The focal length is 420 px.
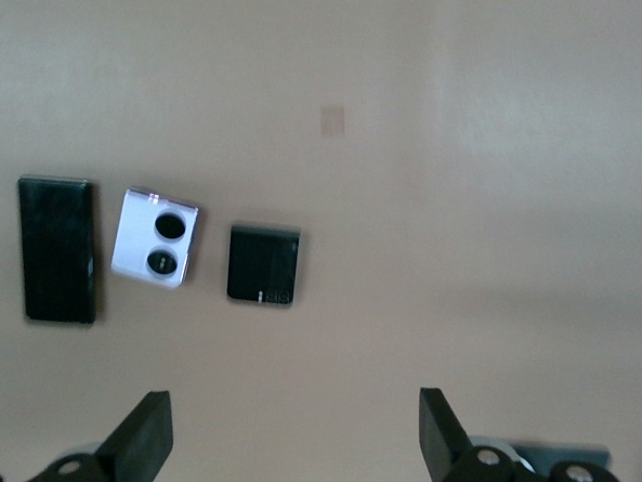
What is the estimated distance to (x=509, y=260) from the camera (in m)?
0.45

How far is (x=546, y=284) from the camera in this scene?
0.46m

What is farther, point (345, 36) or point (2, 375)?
point (2, 375)

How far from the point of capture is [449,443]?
114 mm

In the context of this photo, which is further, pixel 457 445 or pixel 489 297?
pixel 489 297

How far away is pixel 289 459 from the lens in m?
0.51

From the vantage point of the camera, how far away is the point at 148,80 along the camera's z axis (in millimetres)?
409

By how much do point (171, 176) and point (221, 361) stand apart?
21.2cm

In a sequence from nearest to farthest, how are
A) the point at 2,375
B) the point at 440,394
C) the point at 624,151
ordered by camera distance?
the point at 440,394
the point at 624,151
the point at 2,375

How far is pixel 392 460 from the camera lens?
507 millimetres

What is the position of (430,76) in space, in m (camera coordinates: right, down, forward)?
(0.108, -0.162, 0.410)

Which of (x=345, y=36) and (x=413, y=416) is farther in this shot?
(x=413, y=416)

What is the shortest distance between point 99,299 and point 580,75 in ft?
1.82

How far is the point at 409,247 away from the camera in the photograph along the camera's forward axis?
0.45m

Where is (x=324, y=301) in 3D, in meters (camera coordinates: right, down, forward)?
(0.004, 0.067, 0.462)

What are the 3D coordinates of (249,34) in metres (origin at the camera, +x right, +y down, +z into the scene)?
(-0.068, -0.199, 0.400)

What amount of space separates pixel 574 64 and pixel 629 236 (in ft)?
0.64

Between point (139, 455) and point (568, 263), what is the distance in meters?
0.47

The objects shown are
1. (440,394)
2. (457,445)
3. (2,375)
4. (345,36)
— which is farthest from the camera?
(2,375)

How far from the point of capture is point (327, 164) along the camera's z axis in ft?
1.41

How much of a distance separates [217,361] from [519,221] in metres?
0.37

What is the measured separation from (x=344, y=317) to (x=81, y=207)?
0.980 ft

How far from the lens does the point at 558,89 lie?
41.4 cm
